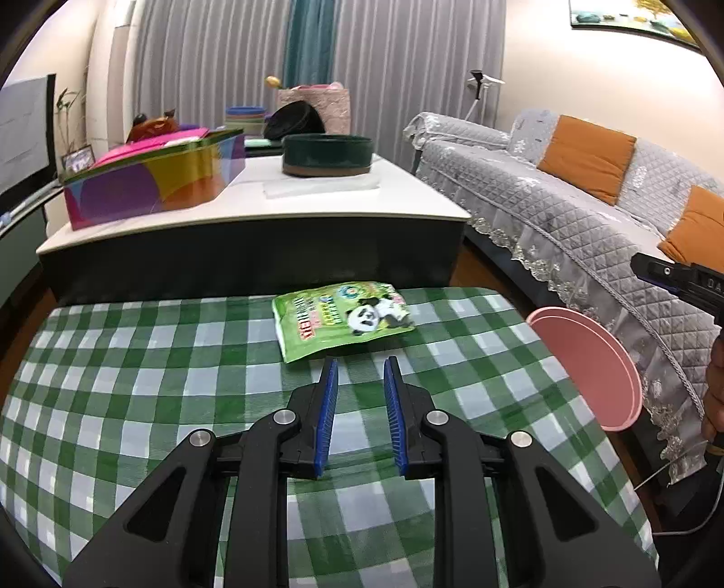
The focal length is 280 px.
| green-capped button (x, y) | Not found |
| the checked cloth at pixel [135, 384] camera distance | 18.3 centimetres |
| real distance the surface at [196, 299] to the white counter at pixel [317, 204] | 17.4 centimetres |
